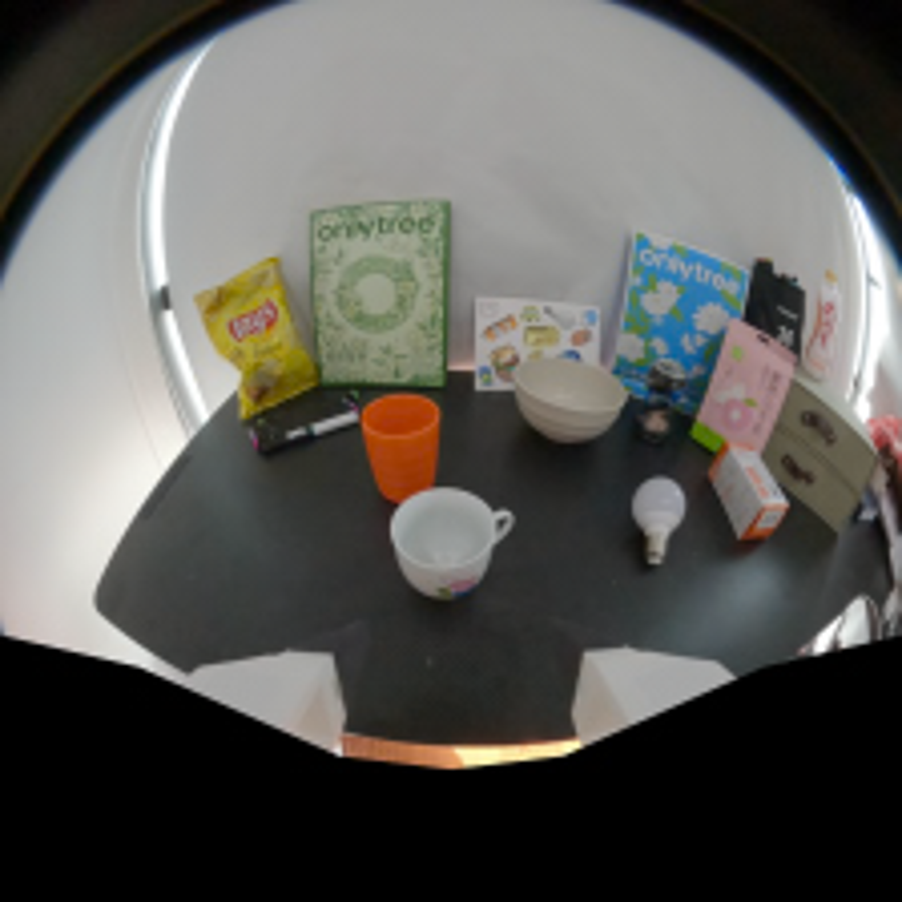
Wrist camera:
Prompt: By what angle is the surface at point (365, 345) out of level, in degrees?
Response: 86

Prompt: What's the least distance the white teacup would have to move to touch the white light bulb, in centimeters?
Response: 11.9

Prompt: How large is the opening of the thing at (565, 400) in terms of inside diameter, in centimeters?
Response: 13.8

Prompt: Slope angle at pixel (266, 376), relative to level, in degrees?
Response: 87

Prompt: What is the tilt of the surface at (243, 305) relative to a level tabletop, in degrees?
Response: 70

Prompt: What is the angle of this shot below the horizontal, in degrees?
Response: 38

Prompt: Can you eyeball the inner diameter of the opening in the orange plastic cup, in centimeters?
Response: 6.6

